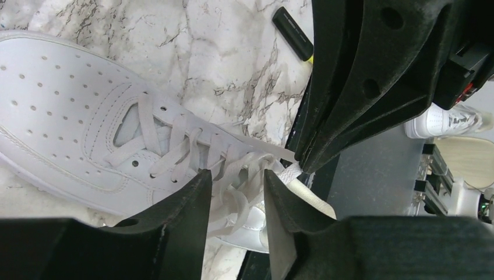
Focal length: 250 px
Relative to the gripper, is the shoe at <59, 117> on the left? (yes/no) Yes.
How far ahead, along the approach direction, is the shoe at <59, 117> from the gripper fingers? Roughly 0.8 in.
